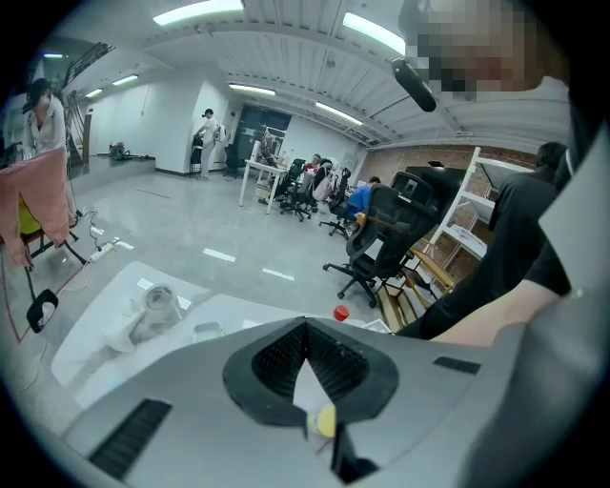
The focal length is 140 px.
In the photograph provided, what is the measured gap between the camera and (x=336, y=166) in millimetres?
2246

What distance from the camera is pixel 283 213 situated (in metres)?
2.717

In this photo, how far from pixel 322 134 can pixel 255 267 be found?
463.3 cm

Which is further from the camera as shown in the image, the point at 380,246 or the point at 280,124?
the point at 280,124

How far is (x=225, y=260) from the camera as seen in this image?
3.852ft

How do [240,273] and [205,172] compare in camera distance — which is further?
[205,172]

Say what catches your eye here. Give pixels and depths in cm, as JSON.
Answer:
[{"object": "dish", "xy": [207, 332], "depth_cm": 32.9}]

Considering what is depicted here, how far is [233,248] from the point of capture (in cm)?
135.1

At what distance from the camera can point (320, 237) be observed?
2.341 m

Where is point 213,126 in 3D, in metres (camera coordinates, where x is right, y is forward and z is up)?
(-2.056, 2.393, 2.786)

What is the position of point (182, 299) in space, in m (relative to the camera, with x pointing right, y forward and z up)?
(-0.389, 0.372, -0.168)

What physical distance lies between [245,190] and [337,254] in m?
2.682

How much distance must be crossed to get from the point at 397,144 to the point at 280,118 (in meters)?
3.589

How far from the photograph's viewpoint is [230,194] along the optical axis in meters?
2.634

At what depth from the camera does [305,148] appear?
13.212 feet

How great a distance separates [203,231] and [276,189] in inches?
68.55

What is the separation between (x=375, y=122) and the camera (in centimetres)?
282.0

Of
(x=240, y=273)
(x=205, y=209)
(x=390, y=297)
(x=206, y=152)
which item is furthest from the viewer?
(x=206, y=152)
